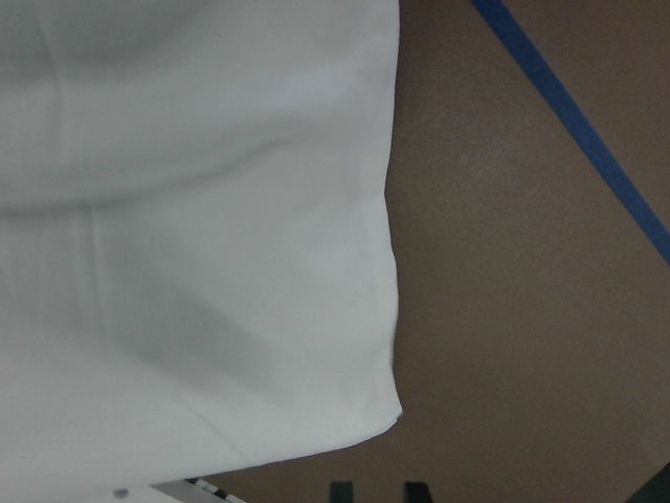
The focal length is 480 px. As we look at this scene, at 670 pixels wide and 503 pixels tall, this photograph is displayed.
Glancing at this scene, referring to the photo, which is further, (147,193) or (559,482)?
(559,482)

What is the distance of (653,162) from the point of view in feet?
0.784

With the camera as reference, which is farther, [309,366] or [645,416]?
[645,416]

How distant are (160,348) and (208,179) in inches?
3.22

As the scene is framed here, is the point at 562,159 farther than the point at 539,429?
No

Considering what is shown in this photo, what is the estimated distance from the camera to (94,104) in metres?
0.184

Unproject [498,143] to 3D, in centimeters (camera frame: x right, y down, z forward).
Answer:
(7.4, -4.9, 22.2)

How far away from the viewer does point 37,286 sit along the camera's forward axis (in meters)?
0.203

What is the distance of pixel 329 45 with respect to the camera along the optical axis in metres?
0.195

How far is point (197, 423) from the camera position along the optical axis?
23.6cm

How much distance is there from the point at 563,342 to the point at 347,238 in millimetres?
138

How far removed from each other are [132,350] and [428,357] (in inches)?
5.72

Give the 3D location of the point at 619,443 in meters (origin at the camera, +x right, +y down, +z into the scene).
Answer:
(0.175, 0.120, 0.298)

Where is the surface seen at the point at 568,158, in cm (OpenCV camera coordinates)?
(11.0, -4.3, 23.0)

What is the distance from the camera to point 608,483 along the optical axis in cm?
30.8

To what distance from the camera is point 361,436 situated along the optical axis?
0.263 m

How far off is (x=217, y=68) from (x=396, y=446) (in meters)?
0.213

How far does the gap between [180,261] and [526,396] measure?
202 millimetres

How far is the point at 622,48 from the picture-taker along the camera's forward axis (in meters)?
0.216

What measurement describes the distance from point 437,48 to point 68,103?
148mm

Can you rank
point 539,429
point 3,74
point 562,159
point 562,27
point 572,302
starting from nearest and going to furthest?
point 3,74, point 562,27, point 562,159, point 572,302, point 539,429

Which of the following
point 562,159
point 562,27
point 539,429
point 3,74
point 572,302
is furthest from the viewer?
point 539,429

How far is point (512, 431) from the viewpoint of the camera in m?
0.281
